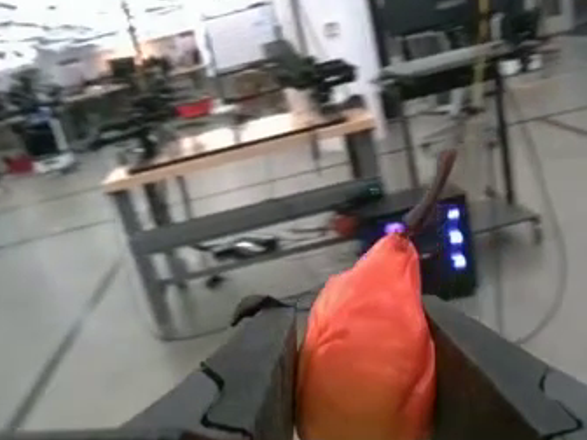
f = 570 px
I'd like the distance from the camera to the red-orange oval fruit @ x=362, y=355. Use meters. Roughly 0.09 meters.
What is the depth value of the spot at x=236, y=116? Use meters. Roughly 2.92 meters.
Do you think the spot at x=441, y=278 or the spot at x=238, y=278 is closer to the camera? The spot at x=441, y=278.
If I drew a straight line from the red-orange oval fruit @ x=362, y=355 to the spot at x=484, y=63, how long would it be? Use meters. Roughly 2.90 meters.
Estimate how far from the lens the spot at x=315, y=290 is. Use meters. Roughly 2.92 meters.
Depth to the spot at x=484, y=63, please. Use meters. Roughly 2.73 meters.
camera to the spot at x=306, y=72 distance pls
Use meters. Roughly 2.86 meters.
